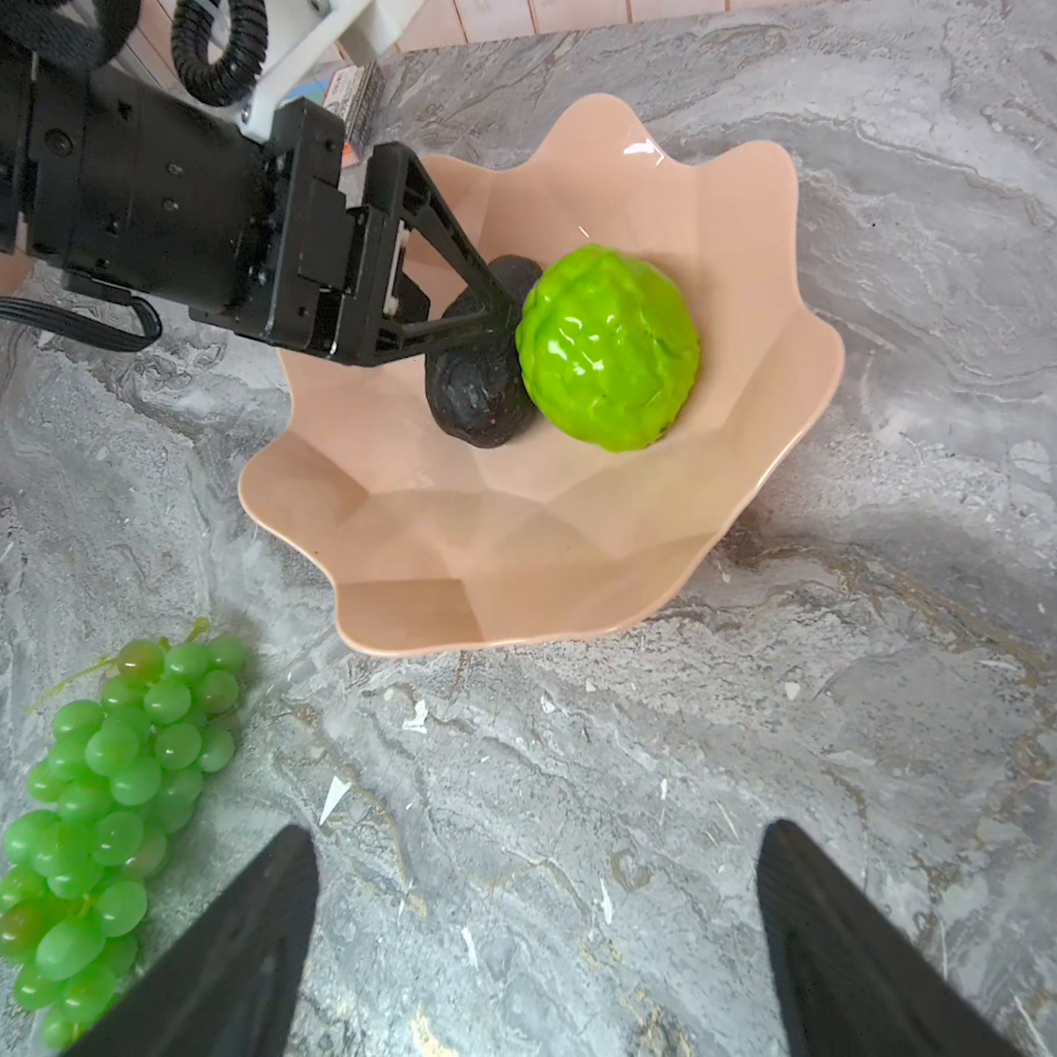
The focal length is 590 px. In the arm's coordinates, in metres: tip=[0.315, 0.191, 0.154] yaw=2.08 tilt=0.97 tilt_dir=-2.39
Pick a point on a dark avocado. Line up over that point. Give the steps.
Dark avocado: pixel (476, 387)
Spot straight below the gripper: (671, 850)
Offset right in the picture: about -0.063 m
Offset up in the picture: about 0.169 m
Picture right, in the arm's axes = (cos(yaw), sin(yaw)) = (cos(2.08), sin(2.08)) = (-0.487, 0.873)
Picture up, in the arm's axes = (-sin(yaw), cos(yaw)) = (-0.873, -0.487)
Move = offset right * picture right + offset up * picture up = -0.063 * (-0.487, 0.873) + 0.169 * (-0.873, -0.487) = (-0.117, -0.137) m
New position = tip + move = (0.315, 0.191) + (-0.117, -0.137) = (0.198, 0.054) m
Length of the move = sqrt((-0.117)^2 + (-0.137)^2) = 0.180 m
Lined up to begin with (within 0.02 m)? 0.180 >= 0.02, so no
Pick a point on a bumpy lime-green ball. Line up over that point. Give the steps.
Bumpy lime-green ball: pixel (610, 346)
Spot straight below the gripper: (671, 850)
Offset right in the picture: about 0.001 m
Offset up in the picture: about 0.162 m
Picture right, in the arm's axes = (cos(yaw), sin(yaw)) = (cos(2.08), sin(2.08)) = (-0.487, 0.873)
Picture up, in the arm's axes = (-sin(yaw), cos(yaw)) = (-0.873, -0.487)
Move = offset right * picture right + offset up * picture up = 0.001 * (-0.487, 0.873) + 0.162 * (-0.873, -0.487) = (-0.142, -0.078) m
New position = tip + move = (0.315, 0.191) + (-0.142, -0.078) = (0.173, 0.113) m
Length of the move = sqrt((-0.142)^2 + (-0.078)^2) = 0.162 m
Lined up to begin with (within 0.02 m)? 0.162 >= 0.02, so no
